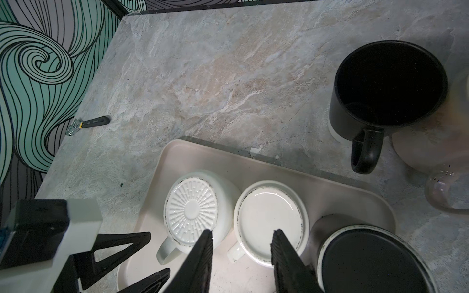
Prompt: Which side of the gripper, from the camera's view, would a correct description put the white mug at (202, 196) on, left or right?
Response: left

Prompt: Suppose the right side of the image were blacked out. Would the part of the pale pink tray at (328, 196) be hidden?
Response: yes

